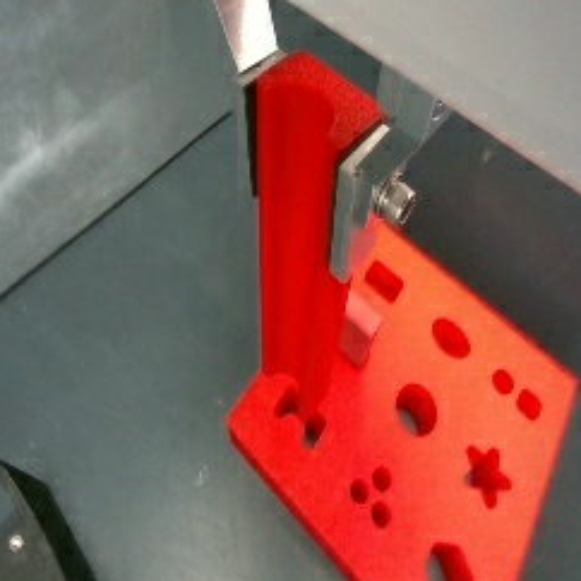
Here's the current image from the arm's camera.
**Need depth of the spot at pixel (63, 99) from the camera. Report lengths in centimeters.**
42.9 centimeters.

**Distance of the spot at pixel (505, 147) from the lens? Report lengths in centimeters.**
36.0 centimeters.

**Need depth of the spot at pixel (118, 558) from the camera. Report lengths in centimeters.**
31.8 centimeters.

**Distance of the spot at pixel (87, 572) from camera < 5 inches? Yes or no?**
No.

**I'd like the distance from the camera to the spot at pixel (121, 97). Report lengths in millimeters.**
461 millimeters.

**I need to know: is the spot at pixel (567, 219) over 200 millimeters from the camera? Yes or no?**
Yes.

